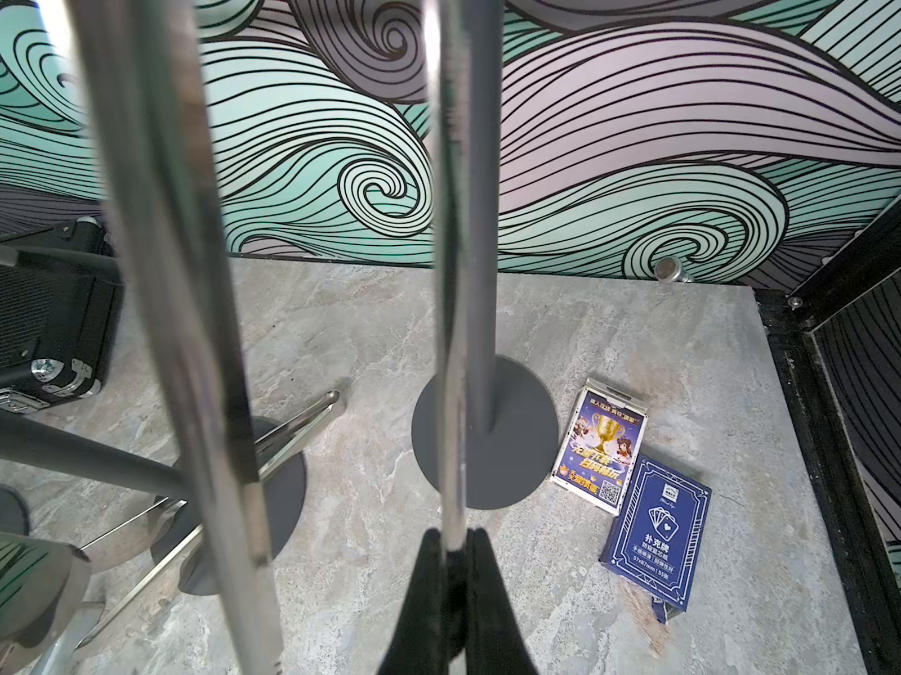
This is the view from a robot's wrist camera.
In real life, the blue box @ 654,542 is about 4 inches long.
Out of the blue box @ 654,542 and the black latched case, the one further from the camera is the black latched case.
